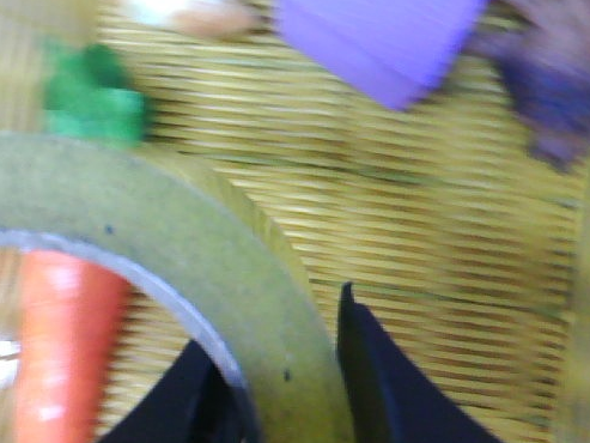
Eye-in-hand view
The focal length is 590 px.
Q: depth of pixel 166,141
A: 0.263 meters
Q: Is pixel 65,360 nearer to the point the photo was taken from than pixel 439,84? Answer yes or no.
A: yes
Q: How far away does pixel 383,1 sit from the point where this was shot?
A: 0.203 meters
